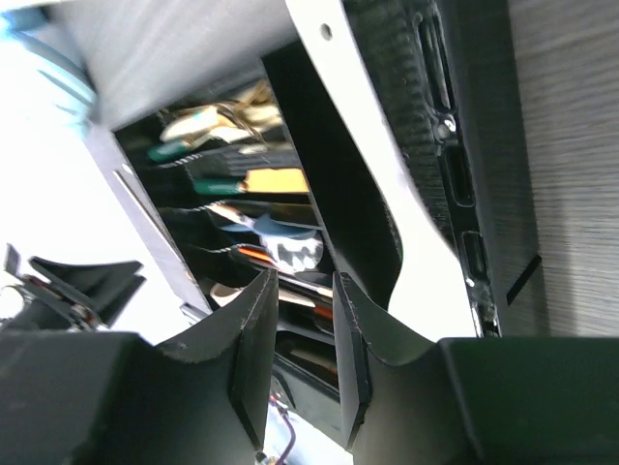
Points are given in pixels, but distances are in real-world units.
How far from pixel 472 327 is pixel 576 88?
0.085m

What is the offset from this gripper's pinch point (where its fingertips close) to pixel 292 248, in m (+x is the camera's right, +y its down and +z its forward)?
(-0.009, -0.007, 0.098)

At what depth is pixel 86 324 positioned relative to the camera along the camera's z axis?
1.416ft

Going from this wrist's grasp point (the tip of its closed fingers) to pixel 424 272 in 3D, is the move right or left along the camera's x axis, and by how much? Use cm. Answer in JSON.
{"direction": "right", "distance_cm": 4.9}

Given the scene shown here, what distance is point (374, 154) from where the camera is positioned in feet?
0.419

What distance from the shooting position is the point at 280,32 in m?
0.196

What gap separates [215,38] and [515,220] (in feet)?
0.680

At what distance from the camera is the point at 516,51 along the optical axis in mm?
124

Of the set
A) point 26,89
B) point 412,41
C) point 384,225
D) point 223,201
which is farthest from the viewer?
point 26,89

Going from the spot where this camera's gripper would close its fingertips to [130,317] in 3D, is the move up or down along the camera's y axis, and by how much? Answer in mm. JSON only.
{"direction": "down", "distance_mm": 160}

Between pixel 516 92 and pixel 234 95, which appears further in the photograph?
pixel 234 95

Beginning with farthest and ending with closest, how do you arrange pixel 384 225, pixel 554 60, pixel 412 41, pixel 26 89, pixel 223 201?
1. pixel 26 89
2. pixel 223 201
3. pixel 384 225
4. pixel 554 60
5. pixel 412 41

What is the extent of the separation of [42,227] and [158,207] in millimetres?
473

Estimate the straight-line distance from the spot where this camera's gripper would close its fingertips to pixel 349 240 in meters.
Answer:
0.042

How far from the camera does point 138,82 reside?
1.186 feet

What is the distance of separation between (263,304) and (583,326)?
14.0 centimetres

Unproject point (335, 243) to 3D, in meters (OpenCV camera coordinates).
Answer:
(0.011, 0.005, 0.179)

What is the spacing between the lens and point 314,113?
15.8 cm

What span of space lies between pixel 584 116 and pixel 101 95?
1.678ft

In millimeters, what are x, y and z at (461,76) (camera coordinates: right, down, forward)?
(37, -38, 92)

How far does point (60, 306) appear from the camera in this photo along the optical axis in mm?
422

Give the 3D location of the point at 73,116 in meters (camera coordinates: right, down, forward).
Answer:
(-0.293, -0.142, 0.461)

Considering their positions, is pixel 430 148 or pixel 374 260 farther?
pixel 374 260

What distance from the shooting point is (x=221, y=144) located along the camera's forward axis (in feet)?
0.925

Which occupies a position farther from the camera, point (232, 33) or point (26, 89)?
point (26, 89)

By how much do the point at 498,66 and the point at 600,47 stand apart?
2.7cm

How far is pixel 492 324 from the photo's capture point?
125 mm
